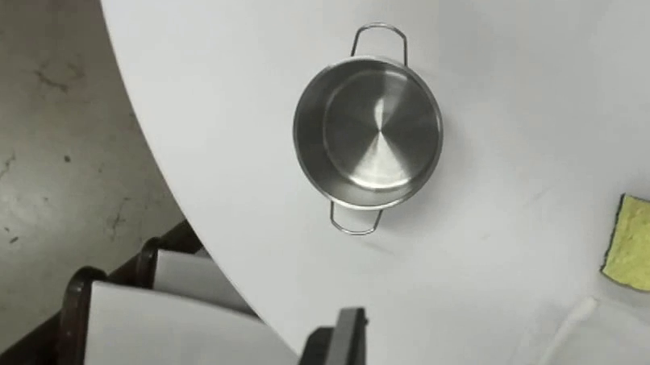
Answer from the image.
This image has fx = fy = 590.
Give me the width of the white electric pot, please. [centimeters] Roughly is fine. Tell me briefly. I don't see a white electric pot.
